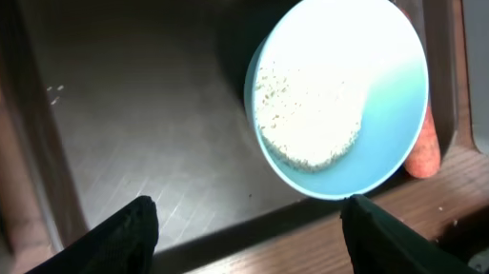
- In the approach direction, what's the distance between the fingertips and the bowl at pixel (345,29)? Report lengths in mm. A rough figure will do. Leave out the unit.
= 125
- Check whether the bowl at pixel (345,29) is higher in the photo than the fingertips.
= yes
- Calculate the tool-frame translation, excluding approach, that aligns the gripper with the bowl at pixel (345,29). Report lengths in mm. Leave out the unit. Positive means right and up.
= (62, 28)
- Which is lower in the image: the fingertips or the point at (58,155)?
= the fingertips
